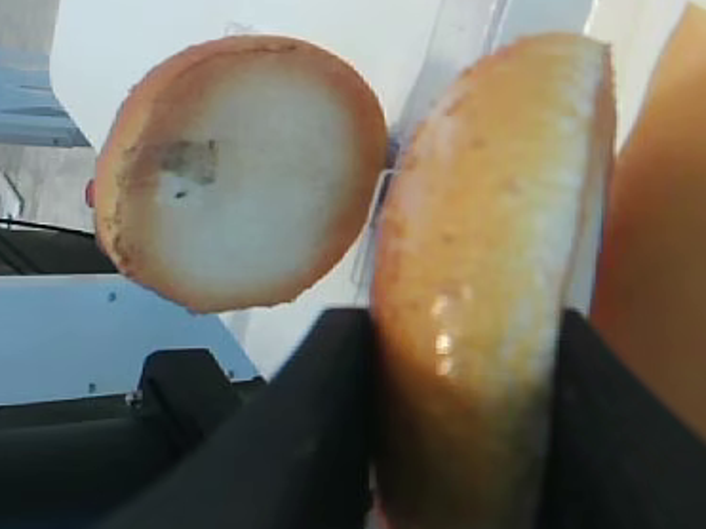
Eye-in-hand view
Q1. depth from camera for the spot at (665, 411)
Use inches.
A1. 4 inches

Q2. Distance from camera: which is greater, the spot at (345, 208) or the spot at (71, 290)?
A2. the spot at (71, 290)

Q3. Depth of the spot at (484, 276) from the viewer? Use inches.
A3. 4 inches

